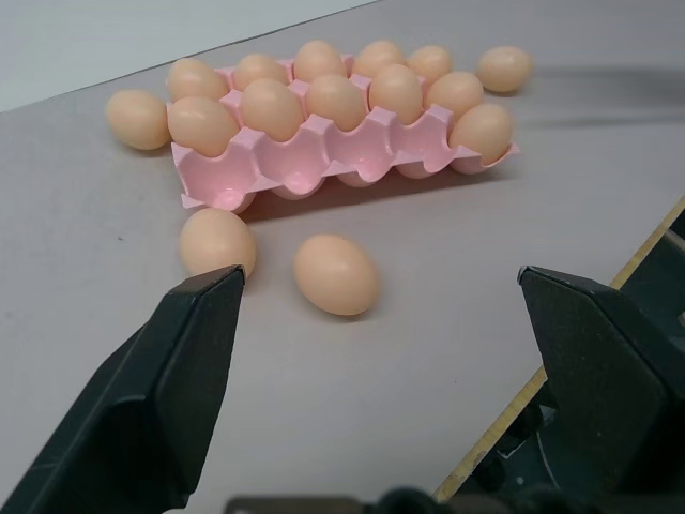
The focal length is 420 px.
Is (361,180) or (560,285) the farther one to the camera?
(361,180)

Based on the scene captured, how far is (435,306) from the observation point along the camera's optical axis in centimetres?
24.0

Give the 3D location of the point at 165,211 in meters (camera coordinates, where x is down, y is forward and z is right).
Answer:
(-0.031, 0.266, -0.112)

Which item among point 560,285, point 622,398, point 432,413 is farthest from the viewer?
point 432,413

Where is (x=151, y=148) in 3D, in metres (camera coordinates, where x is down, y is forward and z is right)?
(-0.078, 0.292, -0.133)

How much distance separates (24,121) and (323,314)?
26.6 centimetres

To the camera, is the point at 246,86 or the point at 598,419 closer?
the point at 598,419

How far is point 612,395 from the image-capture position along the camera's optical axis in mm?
69

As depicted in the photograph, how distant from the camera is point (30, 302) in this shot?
0.219 metres

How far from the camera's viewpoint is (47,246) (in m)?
0.240

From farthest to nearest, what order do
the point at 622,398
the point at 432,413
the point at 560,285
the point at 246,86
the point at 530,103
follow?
the point at 530,103
the point at 246,86
the point at 432,413
the point at 560,285
the point at 622,398

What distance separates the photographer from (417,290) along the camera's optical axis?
245mm

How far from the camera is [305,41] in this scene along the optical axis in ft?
1.342

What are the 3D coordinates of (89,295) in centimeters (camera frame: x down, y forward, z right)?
(1.9, 22.5, -13.6)

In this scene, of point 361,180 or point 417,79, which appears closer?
point 361,180

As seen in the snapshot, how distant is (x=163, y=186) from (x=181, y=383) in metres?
0.242

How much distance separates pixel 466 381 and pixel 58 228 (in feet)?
0.815

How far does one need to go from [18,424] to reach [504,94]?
16.59 inches

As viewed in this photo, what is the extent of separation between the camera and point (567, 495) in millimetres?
56

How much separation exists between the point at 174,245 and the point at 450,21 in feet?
1.323

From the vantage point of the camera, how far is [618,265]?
0.891 ft

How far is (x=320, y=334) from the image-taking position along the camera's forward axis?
8.79 inches

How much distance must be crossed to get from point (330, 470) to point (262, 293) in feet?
0.320
